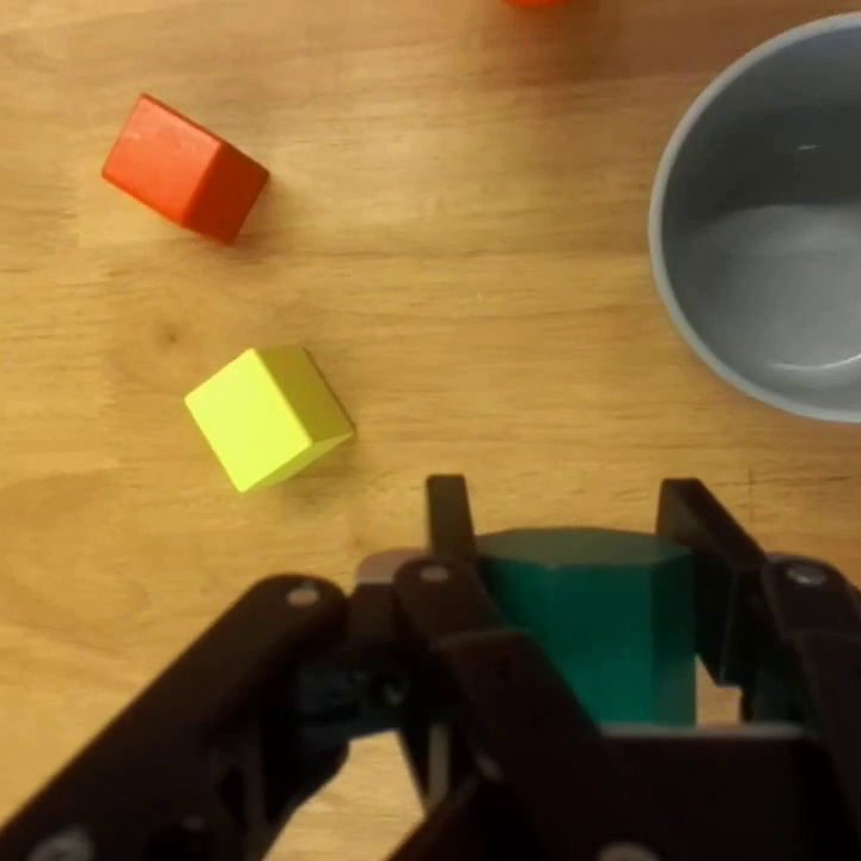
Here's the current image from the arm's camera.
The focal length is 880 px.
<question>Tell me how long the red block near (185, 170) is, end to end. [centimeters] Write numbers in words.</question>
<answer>Four centimetres.</answer>
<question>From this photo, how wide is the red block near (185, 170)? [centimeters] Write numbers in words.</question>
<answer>Three centimetres.</answer>
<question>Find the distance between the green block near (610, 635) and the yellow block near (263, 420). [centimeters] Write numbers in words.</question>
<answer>Fourteen centimetres.</answer>
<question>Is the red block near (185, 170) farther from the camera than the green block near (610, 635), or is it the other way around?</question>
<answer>The red block.</answer>
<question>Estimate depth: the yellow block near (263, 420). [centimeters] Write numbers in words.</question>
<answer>Twenty-six centimetres.</answer>
